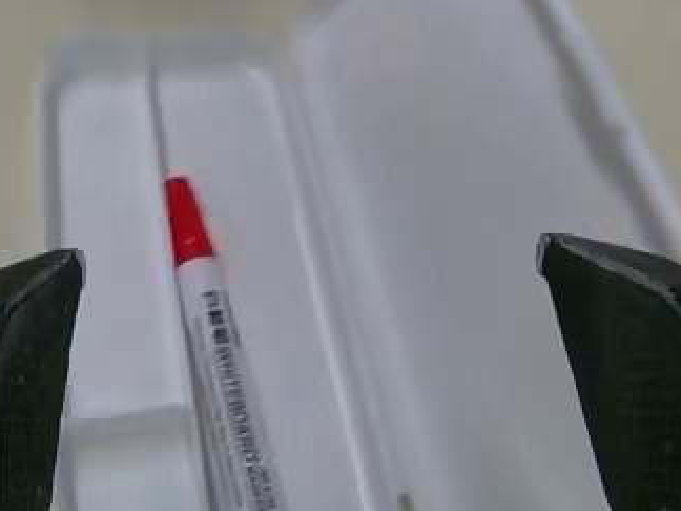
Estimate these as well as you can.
What's the depth of the point at (198, 43) in this frame? -> 0.292 m
Distance from camera: which is greater, the point at (286, 257) or the point at (129, 425)? -> The point at (286, 257)
Checking: how far is the point at (484, 188) from my camera right now? -> 0.221 m
What's the distance between the point at (129, 425) and the point at (389, 364)? -> 0.072 m
For the point at (572, 141) and the point at (389, 364), which is farther from the camera? -> The point at (389, 364)
Report the depth value at the point at (114, 320). -> 0.237 m
Straight-line distance, the point at (286, 257) to the point at (114, 320)? -> 0.056 m
